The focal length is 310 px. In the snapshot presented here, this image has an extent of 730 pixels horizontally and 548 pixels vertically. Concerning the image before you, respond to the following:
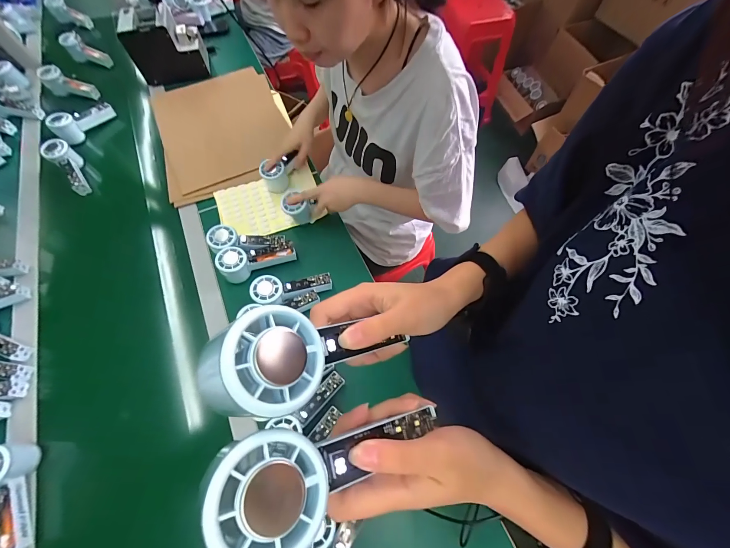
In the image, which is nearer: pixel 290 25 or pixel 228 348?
pixel 228 348

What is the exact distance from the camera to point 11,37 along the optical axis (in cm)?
85.5

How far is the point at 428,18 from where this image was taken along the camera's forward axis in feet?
1.52

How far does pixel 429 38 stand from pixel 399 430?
0.53m

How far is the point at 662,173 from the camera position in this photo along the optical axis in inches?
7.23

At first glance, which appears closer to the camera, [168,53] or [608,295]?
[608,295]

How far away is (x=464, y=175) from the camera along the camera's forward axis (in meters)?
0.57

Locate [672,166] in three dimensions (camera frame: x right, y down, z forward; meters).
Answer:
(0.179, -0.062, 0.179)

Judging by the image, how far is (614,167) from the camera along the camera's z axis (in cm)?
21.5

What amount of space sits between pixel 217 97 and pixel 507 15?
63.48 inches

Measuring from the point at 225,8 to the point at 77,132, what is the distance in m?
0.58

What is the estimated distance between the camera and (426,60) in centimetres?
46.7

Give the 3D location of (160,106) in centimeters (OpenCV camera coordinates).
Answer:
(-59.9, -49.1, 90.4)

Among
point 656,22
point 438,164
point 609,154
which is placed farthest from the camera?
point 656,22

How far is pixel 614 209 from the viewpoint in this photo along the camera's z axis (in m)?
0.21

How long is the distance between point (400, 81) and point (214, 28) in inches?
36.37

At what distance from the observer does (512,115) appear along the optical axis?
5.677 feet

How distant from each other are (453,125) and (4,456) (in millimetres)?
841

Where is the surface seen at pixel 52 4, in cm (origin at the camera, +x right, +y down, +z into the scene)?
(-98.9, -85.4, 97.7)

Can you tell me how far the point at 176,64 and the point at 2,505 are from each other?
975 millimetres

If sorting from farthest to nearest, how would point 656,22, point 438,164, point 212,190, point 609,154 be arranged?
1. point 656,22
2. point 212,190
3. point 438,164
4. point 609,154

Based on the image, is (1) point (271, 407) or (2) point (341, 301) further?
(2) point (341, 301)

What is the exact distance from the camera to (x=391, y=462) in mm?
184
